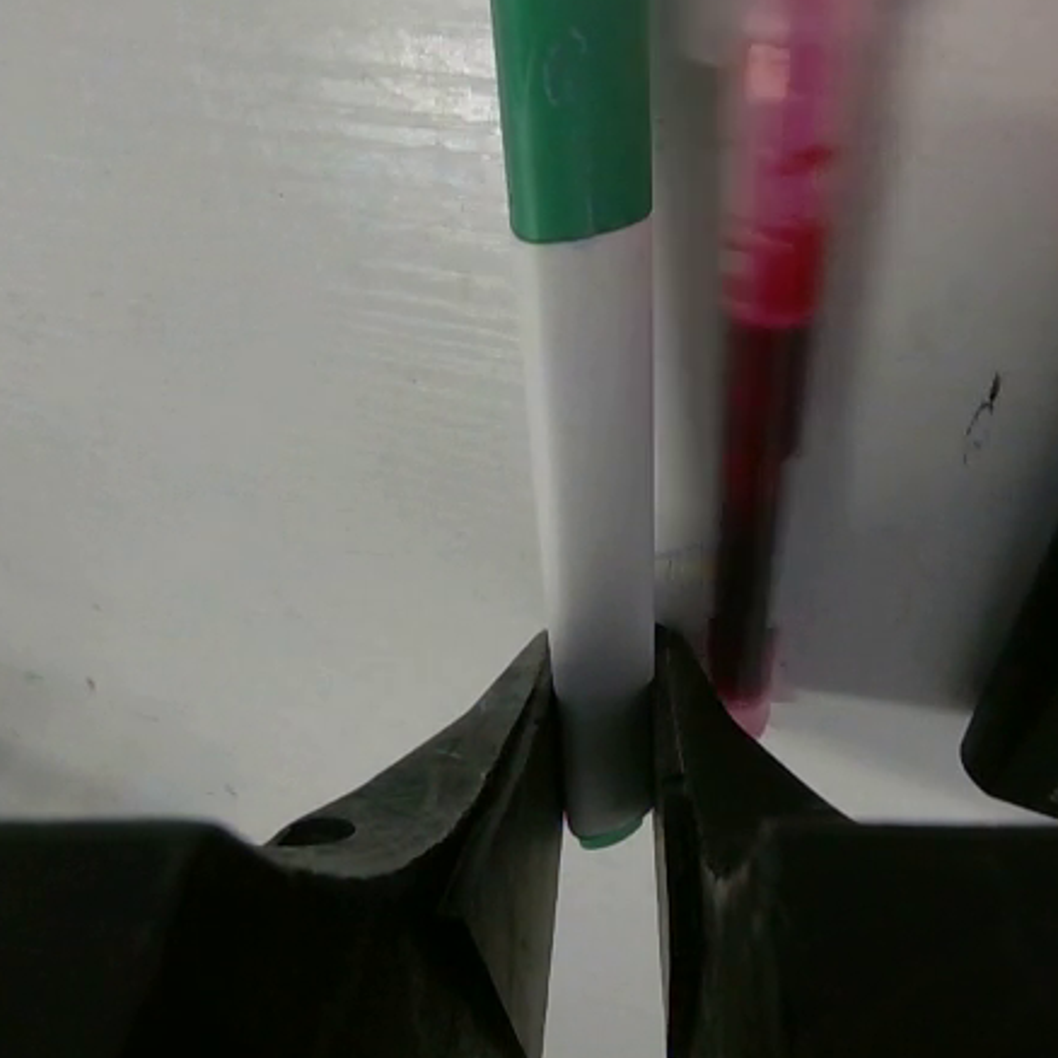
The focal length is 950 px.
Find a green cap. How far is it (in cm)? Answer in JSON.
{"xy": [568, 20], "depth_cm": 7.6}
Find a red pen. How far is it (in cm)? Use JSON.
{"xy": [805, 3], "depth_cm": 7.6}
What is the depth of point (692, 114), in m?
0.086
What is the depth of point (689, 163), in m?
0.090
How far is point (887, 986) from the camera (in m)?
0.031
